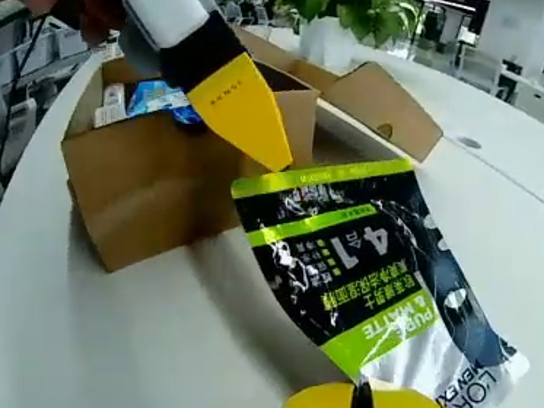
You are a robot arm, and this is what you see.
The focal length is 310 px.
The range from the camera to the cardboard box @ (174, 190) is 17.5 cm.
Of the spot at pixel (140, 216) and the spot at pixel (464, 169), the one with the larger depth is the spot at pixel (464, 169).
The z-distance from the camera to the spot at pixel (226, 123) is 11.2 cm.
Measured point to point, the cardboard box @ (174, 190) and the spot at pixel (226, 123) are 7.7 cm apart.
Measured from the camera, the spot at pixel (299, 258) is 12.8 cm away.
The distance between the lens and the spot at pixel (442, 229) is 21.6 cm.
The image puts the spot at pixel (531, 260) at a depth of 18.6 cm.
